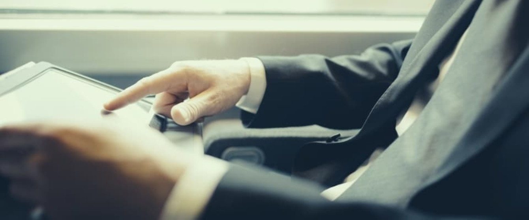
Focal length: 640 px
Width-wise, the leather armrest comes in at 48 millimeters.
